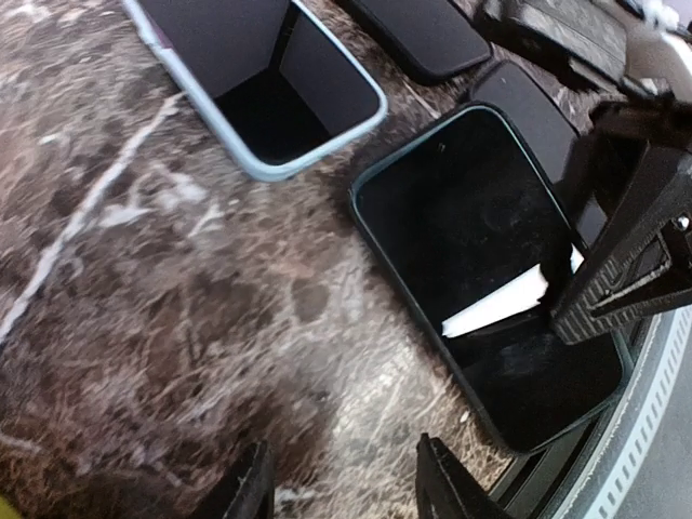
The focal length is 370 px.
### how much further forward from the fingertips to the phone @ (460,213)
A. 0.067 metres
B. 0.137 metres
A

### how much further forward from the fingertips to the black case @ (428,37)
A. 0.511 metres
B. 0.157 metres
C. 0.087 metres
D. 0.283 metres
B

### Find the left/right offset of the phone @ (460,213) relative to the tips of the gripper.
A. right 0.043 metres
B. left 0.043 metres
A

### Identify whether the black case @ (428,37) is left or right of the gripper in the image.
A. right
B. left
A

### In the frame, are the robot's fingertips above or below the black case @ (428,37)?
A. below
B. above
A

